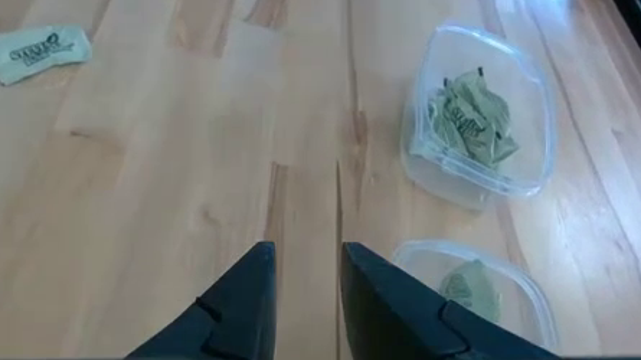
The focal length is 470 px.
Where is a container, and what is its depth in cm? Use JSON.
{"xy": [464, 48], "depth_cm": 35.7}
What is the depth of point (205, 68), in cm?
32.4
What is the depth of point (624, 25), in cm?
53.4
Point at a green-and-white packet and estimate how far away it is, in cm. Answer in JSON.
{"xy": [25, 52], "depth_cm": 28.5}
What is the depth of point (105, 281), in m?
0.229
